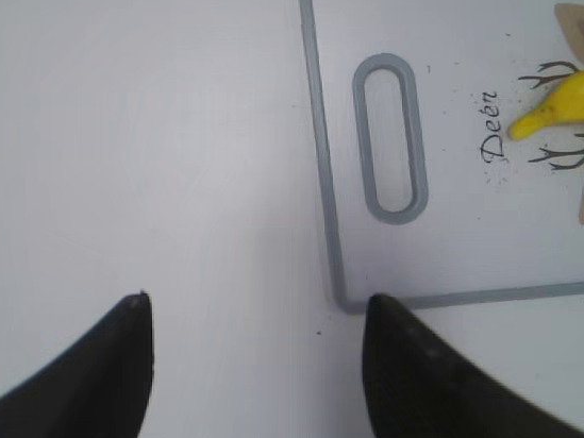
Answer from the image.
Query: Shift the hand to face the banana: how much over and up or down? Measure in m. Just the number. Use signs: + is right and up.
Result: (+0.186, +0.013)
